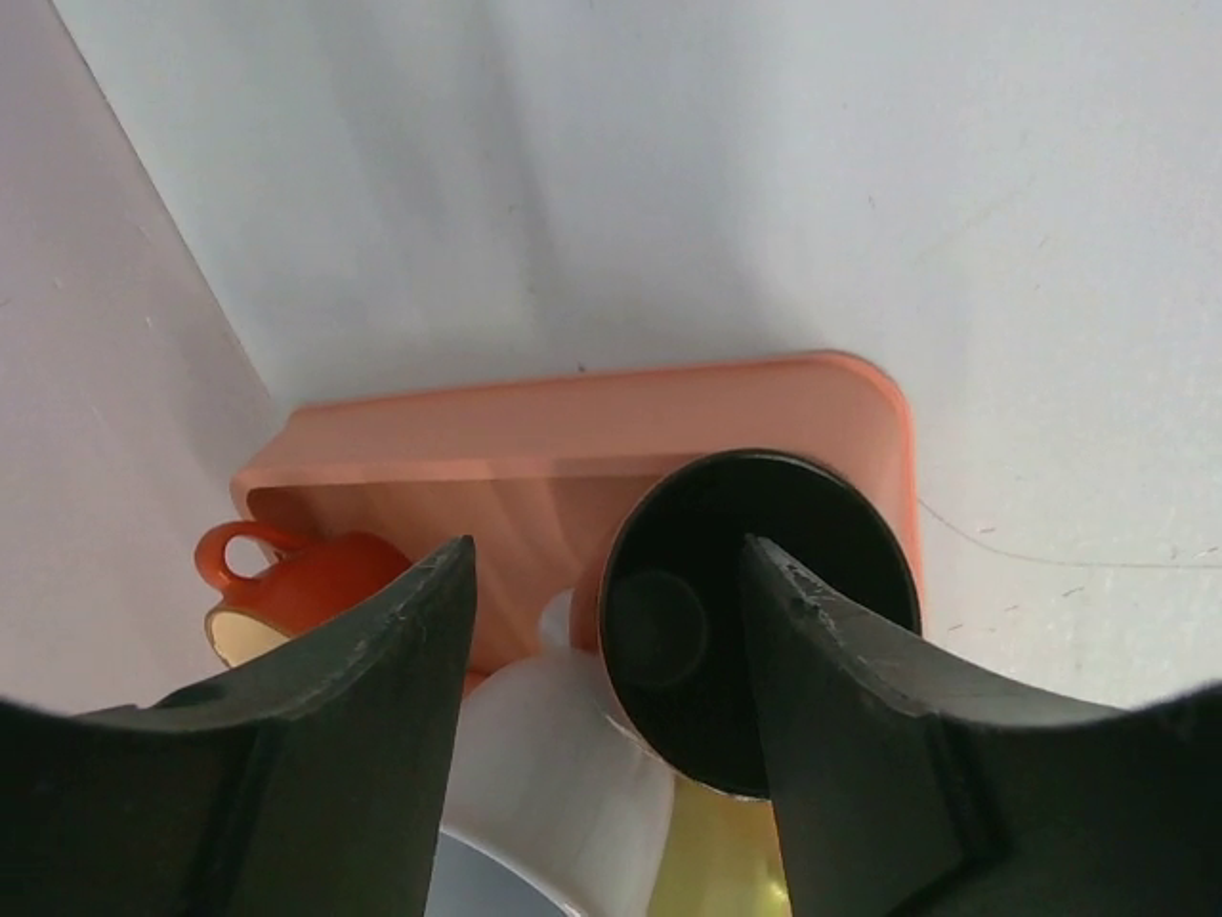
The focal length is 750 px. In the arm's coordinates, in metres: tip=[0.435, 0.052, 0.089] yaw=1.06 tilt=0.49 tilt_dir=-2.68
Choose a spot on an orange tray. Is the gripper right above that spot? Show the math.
Orange tray: at (537, 467)
Spot straight below the gripper: (674, 453)
Error right in the picture: about -0.038 m
Error up in the picture: about -0.014 m
Picture right, in the arm's axes = (cos(yaw), sin(yaw)) = (cos(1.06), sin(1.06)) = (0.489, 0.872)
Picture up, in the arm's axes = (-sin(yaw), cos(yaw)) = (-0.872, 0.489)
Move = error right * picture right + error up * picture up = -0.038 * (0.489, 0.872) + (-0.014) * (-0.872, 0.489) = (-0.006, -0.040) m
Target = tip + move = (0.435, 0.052) + (-0.006, -0.040) = (0.429, 0.012) m
Length of the move = sqrt((-0.006)^2 + (-0.040)^2) = 0.040 m
Lined up (within 0.02 m)? 0.040 >= 0.02, so no
